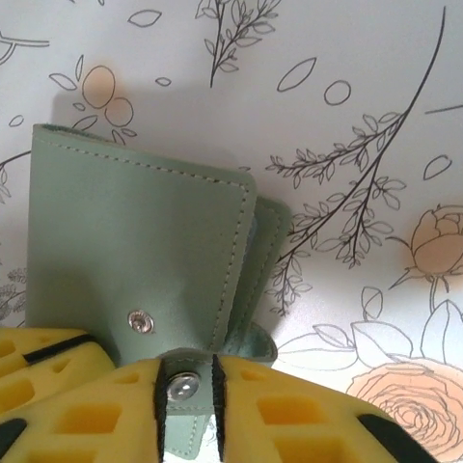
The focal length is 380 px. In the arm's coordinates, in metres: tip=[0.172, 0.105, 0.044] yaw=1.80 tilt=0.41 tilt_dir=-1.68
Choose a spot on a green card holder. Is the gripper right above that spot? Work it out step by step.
Green card holder: at (138, 233)
Going straight down, the gripper lands at: (200, 357)
Gap right in the picture ≈ -0.021 m
Gap up in the picture ≈ 0.030 m
Picture right, in the arm's axes = (cos(yaw), sin(yaw)) = (cos(1.80), sin(1.80)) = (-0.227, 0.974)
Picture up, in the arm's axes = (-sin(yaw), cos(yaw)) = (-0.974, -0.227)
Move = gap right × picture right + gap up × picture up = -0.021 × (-0.227, 0.974) + 0.030 × (-0.974, -0.227) = (-0.024, -0.027) m
Target = tip + move = (0.172, 0.105) + (-0.024, -0.027) = (0.148, 0.078) m
Length of the move = √((-0.024)² + (-0.027)²) = 0.036 m
Lined up (within 0.02 m)? 0.036 ≥ 0.02, so no
